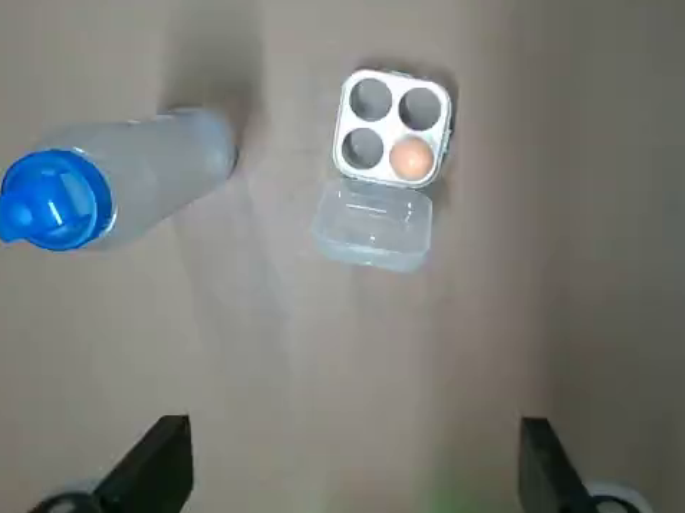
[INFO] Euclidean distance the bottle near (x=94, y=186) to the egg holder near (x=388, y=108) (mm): 286
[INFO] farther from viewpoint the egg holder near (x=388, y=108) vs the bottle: egg holder
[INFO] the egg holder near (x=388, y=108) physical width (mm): 109
